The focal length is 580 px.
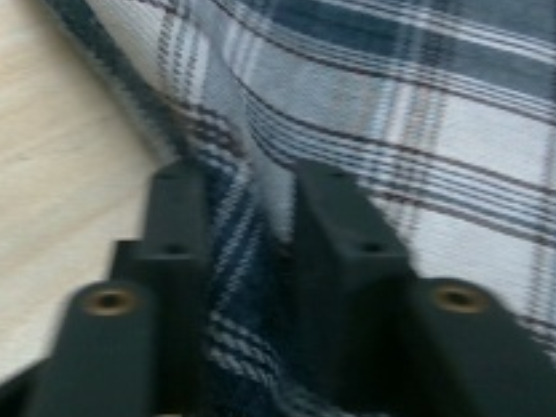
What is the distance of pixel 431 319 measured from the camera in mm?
68

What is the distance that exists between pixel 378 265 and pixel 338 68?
54mm

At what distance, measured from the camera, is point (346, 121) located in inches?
4.27

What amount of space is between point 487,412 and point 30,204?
3.37 inches

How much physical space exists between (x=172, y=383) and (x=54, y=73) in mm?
79

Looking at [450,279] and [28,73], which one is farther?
[28,73]

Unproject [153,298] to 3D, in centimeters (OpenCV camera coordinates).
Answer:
(-1.5, 1.0, 6.7)

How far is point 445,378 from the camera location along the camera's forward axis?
62mm

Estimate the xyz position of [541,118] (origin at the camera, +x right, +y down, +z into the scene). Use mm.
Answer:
(51, -18, 120)

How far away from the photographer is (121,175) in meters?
0.112

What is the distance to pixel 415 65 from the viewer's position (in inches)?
4.70

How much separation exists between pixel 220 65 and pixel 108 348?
0.056 meters

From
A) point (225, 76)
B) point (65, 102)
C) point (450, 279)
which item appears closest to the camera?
point (450, 279)

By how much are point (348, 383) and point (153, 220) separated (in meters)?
0.033

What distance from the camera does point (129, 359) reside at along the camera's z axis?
0.058 m

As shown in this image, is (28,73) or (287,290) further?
(28,73)

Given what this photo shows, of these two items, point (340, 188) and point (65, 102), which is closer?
point (340, 188)

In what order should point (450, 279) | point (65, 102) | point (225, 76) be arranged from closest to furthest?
point (450, 279) < point (225, 76) < point (65, 102)

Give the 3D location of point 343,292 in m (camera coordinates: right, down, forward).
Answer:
(0.008, 0.010, 0.074)

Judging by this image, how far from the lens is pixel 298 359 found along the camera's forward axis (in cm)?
8.8

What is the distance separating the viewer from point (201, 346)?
74mm

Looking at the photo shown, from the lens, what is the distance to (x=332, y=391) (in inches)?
3.06

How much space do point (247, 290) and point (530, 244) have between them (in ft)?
0.161
